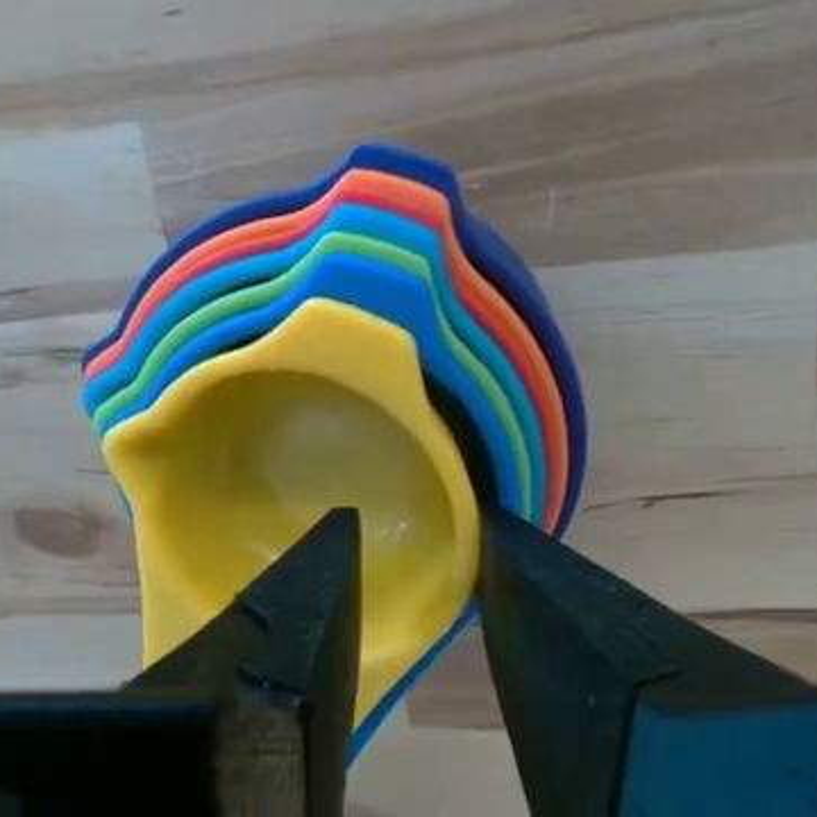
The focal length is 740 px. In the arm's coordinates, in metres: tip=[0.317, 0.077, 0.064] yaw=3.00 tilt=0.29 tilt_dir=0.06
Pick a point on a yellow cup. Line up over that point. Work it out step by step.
Yellow cup: at (293, 432)
Spot straight below the gripper: (434, 512)
Offset right in the picture ≈ -0.024 m
Offset up in the picture ≈ 0.009 m
Picture right, in the arm's axes = (cos(yaw), sin(yaw)) = (cos(3.00), sin(3.00)) = (-0.990, 0.141)
Picture up, in the arm's axes = (-sin(yaw), cos(yaw)) = (-0.141, -0.990)
Move = offset right * picture right + offset up * picture up = -0.024 * (-0.990, 0.141) + 0.009 * (-0.141, -0.990) = (0.022, -0.012) m
Goal = tip + move = (0.317, 0.077) + (0.022, -0.012) = (0.339, 0.065) m
Length of the move = sqrt(0.022^2 + (-0.012)^2) = 0.025 m
Lined up to begin with (within 0.02 m)? 0.025 >= 0.02, so no
